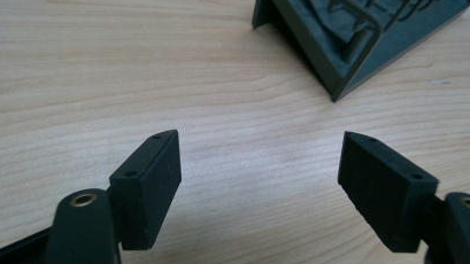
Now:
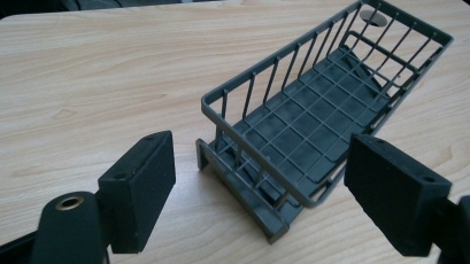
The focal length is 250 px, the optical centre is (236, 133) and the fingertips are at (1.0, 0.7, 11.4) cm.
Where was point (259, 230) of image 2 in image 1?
[320, 87]
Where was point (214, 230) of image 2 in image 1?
[268, 79]
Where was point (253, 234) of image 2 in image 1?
[314, 91]
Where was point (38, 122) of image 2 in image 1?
out of view
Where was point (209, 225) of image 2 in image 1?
[263, 75]
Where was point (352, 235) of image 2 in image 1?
[428, 111]
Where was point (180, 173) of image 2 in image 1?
[228, 29]
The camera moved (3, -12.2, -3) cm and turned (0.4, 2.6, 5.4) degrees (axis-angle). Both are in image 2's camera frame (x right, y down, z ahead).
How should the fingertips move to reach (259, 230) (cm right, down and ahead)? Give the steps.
In image 1: (320, 87)
Lens distortion: small
Without the rotation = (320, 87) rotated by (-0.4, -2.6, -5.4) degrees = (303, 82)
Disparity in y = 82 − 230 = -148 px
Pixels from centre = 82 − 133 = -51 px
Depth = (focal length × move down − pixels from centre × move ahead) / disparity = (250 × (-12.2) − (-51) × (-3)) / (-148) = (-3050 − 153) / (-148) = -3203 / (-148) = 21.6 cm
Right of the camera = (x − centre x) × depth / focal length = (259 − 236) × 21.6 / 250 = 2.0 cm
Down from the camera = (y − centre y) × depth / focal length = (230 − 133) × 21.6 / 250 = 8.4 cm
Offset = (right, down, depth) − fingertips = (2.0, 8.4, 21.6) − (1.0, 0.7, 11.4) = (1.0, 7.7, 10.2) cm
Between the fingers? no
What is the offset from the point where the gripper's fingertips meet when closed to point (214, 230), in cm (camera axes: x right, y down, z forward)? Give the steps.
In image 1: (268, 79)
Lens distortion: small
Without the rotation = (268, 79) rotated by (-0.4, -2.6, -5.4) degrees = (251, 79)
Disparity in y = 79 − 230 = -151 px
Pixels from centre = 79 − 133 = -54 px
Depth = (focal length × move down − pixels from centre × move ahead) / disparity = (250 × (-12.2) − (-54) × (-3)) / (-151) = (-3050 − 162) / (-151) = -3212 / (-151) = 21.3 cm
Right of the camera = (x − centre x) × depth / focal length = (214 − 236) × 21.3 / 250 = -1.9 cm
Down from the camera = (y − centre y) × depth / focal length = (230 − 133) × 21.3 / 250 = 8.3 cm
Offset = (right, down, depth) − fingertips = (-1.9, 8.3, 21.3) − (1.0, 0.7, 11.4) = (-2.9, 7.6, 9.9) cm
Between the fingers? no
